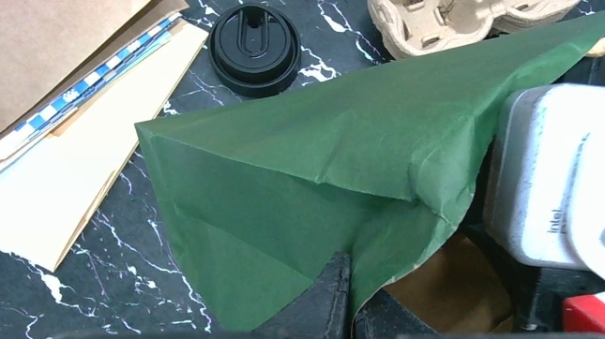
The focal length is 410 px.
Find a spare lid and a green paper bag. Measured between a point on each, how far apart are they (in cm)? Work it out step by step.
Spare lid: pixel (254, 51), depth ≈ 38.1 cm
Green paper bag: pixel (323, 164), depth ≈ 13.0 cm
Gap in the image plane ≈ 16.3 cm
Depth gap = 38.1 - 13.0 = 25.1 cm
Total distance = √(gap in the image plane² + depth gap²) = √(16.3² + 25.1²) = 29.9 cm
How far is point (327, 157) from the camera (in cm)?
13.0
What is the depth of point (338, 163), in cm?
12.4
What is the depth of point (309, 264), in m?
0.16
